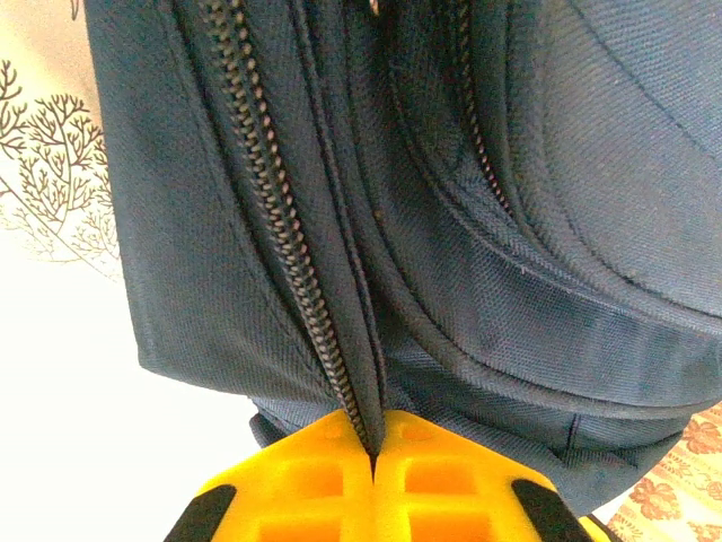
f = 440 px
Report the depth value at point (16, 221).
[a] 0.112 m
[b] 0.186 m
a

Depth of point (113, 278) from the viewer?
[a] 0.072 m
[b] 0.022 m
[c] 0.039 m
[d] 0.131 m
d

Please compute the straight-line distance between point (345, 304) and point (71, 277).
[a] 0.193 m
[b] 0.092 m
b

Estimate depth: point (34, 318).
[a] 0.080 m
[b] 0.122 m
b

